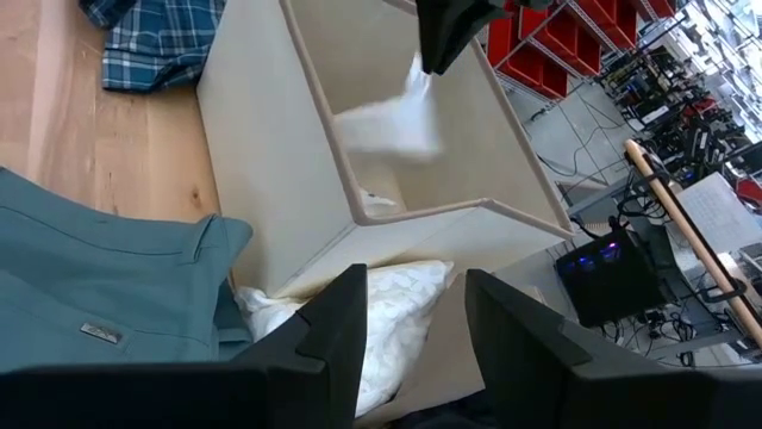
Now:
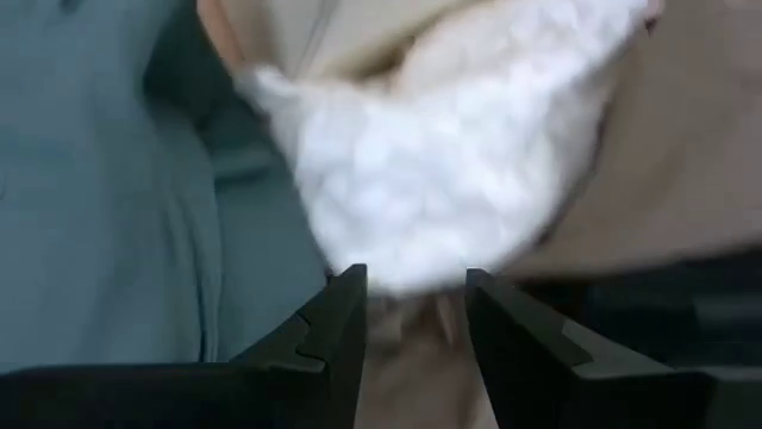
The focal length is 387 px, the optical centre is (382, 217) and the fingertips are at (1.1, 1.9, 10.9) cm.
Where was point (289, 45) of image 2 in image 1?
[273, 281]
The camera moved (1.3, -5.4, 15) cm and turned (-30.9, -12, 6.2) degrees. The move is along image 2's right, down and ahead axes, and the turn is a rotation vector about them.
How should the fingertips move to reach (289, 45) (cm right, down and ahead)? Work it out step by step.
Match in image 1: (273, 281)
Lens distortion: small
Corrected for the turn = (273, 281) rotated by (30.9, 12, -6.2) degrees = (351, 73)
Disparity in x = 351 - 289 = 62 px
Pixels from centre = 351 - 382 = -31 px
Depth = (focal length · move right - pixels from centre · move ahead) / disparity = (387 · 1.3 - (-31) · 15) / 62 = (503.1 - (-465)) / 62 = 968.1 / 62 = 15.6 cm
Right of the camera = (x - centre x) · depth / focal length = (289 - 382) · 15.6 / 387 = -3.7 cm
Down from the camera = (y - centre y) · depth / focal length = (45 - 217) · 15.6 / 387 = -6.9 cm
From the fingertips = (right, down, depth) - fingertips = (-3.7, -6.9, 15.6) - (1.1, 1.9, 10.9) = (-4.8, -8.8, 4.7) cm
Would closing now pinch that exact spot? no
